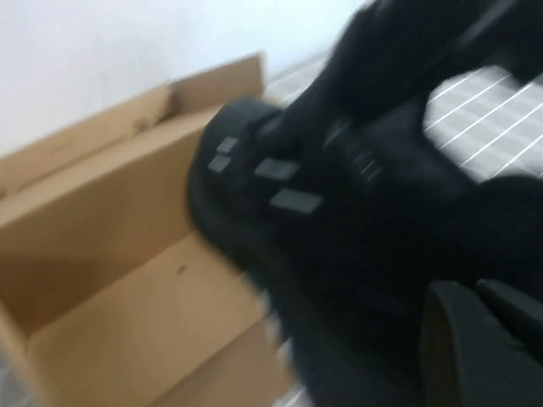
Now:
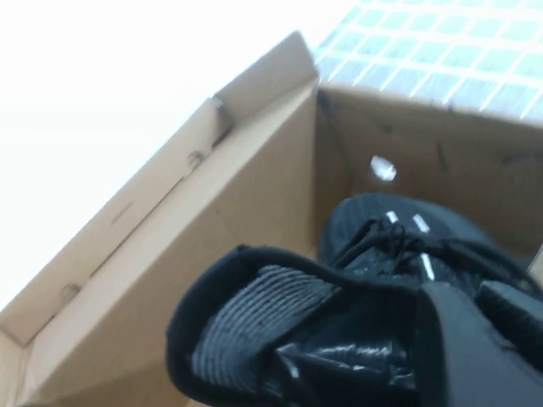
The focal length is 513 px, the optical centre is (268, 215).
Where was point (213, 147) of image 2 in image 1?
[157, 123]
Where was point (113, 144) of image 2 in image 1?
[74, 88]
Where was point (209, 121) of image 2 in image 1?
[160, 101]
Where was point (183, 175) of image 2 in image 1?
[125, 134]
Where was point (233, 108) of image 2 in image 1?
[185, 98]
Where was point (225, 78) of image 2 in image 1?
[183, 73]
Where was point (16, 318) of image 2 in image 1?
out of view
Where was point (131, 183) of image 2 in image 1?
[78, 125]
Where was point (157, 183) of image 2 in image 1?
[100, 133]
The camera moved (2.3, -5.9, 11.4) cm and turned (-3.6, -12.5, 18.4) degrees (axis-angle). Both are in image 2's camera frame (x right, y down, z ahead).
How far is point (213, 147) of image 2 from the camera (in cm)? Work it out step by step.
In image 1: (157, 123)
Lens distortion: small
Corrected for the turn = (157, 123) rotated by (3.6, 12.5, -18.4) degrees = (240, 114)
Shift in y = 114 − 147 = -33 px
Pixels from centre = 114 − 215 = -101 px
Depth = (focal length × move down − pixels from centre × move ahead) ÷ shift = (513 × (-5.9) − (-101) × 11.4) ÷ (-33) = (-3026.7 − (-1151.4)) ÷ (-33) = -1875.3 ÷ (-33) = 56.8 cm
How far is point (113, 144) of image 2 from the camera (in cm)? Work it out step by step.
In image 1: (74, 88)
Lens distortion: small
Corrected for the turn = (74, 88) rotated by (3.6, 12.5, -18.4) degrees = (158, 110)
Shift in x = 158 − 113 = 45 px
Pixels from centre = 158 − 268 = -110 px
Depth = (focal length × move right − pixels from centre × move ahead) ÷ shift = (513 × 2.3 − (-110) × 11.4) ÷ 45 = (1179.9 − (-1254)) ÷ 45 = 2433.9 ÷ 45 = 54.1 cm
